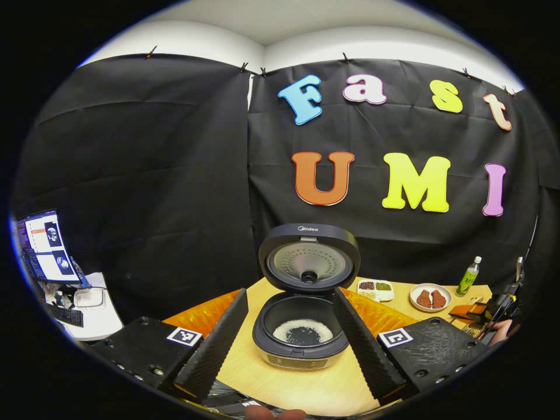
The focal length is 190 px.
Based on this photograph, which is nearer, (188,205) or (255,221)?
(188,205)

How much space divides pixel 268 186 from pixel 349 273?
0.723 m

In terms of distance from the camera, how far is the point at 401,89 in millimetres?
576

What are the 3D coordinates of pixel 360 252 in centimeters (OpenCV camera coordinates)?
(39.1, 23.6, 82.4)

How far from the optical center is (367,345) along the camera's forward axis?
6.1cm

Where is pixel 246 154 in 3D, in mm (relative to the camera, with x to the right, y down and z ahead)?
(-192, -349, 991)

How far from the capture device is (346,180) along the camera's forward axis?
2.699 ft

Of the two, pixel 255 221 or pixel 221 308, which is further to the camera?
pixel 255 221

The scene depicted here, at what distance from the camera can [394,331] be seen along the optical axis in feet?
0.198

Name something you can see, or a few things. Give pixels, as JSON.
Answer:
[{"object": "rice cooker", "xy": [298, 344]}, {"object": "wooden table", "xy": [287, 388]}, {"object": "side desk", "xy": [102, 321]}]

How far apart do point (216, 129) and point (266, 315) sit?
3.082 feet

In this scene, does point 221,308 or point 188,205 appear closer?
point 221,308

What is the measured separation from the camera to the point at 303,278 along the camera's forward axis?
430 millimetres

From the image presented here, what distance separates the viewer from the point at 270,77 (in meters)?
0.883

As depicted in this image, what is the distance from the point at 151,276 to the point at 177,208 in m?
0.412

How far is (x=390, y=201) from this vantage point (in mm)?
740

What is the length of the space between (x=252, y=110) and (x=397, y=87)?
32.65 inches

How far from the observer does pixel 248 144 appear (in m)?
0.999
